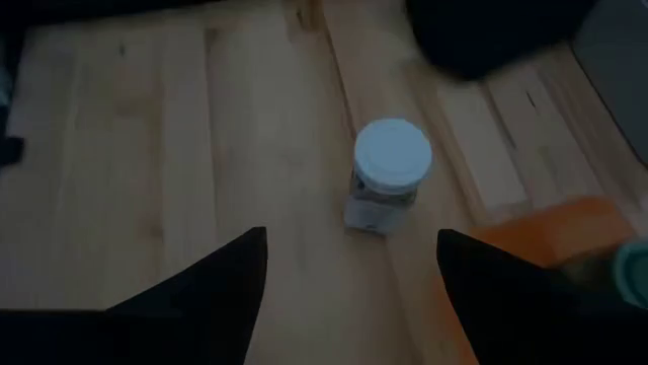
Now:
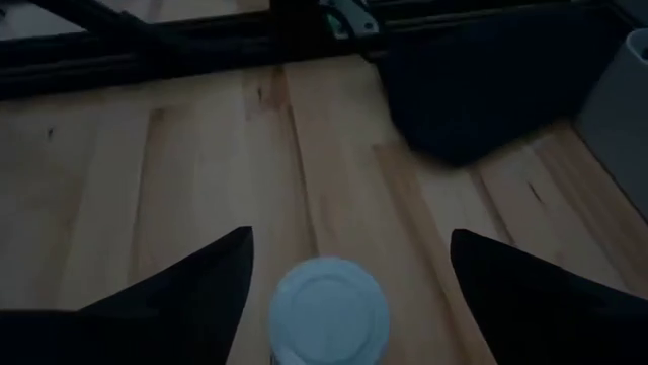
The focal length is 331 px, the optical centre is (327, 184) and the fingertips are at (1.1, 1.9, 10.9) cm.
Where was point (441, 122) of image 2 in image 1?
[459, 39]
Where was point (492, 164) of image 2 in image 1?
[498, 78]
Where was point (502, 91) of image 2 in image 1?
[513, 12]
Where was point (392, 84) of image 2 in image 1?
[417, 7]
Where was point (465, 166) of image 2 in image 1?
[475, 79]
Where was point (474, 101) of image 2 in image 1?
[488, 21]
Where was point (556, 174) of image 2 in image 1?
[550, 86]
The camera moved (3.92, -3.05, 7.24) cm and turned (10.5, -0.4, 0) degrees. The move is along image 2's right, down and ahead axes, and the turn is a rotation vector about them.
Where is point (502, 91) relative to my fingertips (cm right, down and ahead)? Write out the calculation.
Match in image 1: (513, 12)
Lens distortion: small
Without the rotation = (513, 12) rotated by (-10.5, 0.4, 0) degrees = (502, 83)
Parallax in y = 83 − 91 = -8 px, too small to triangulate
Depth ≈ 30.1 cm
Right of the camera ≈ 16.1 cm
Down from the camera ≈ -8.5 cm
From the fingertips = (right, down, depth) − fingertips = (16.1, -8.5, 30.1) − (1.1, 1.9, 10.9) = (15.0, -10.4, 19.2) cm
Between the fingers? no
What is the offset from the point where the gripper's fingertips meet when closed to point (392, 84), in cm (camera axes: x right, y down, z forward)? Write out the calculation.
Match in image 1: (417, 7)
Lens distortion: small
Without the rotation = (417, 7) rotated by (-10.5, 0.4, 0) degrees = (413, 79)
Parallax in x = 413 − 392 = 21 px
Pixels from centre = 413 − 327 = 86 px
Depth = (focal length × move right − pixels from centre × move ahead) / parallax = (331 × 3.92 − 86 × 7.24) / 21 = (1297.52 − 622.64) / 21 = 674.88 / 21 = 32.1 cm
Right of the camera = (x − centre x) × depth / focal length = (392 − 327) × 32.1 / 331 = 6.3 cm
Down from the camera = (y − centre y) × depth / focal length = (84 − 184) × 32.1 / 331 = -9.7 cm
From the fingertips = (right, down, depth) − fingertips = (6.3, -9.7, 32.1) − (1.1, 1.9, 10.9) = (5.2, -11.6, 21.2) cm
Between the fingers? no
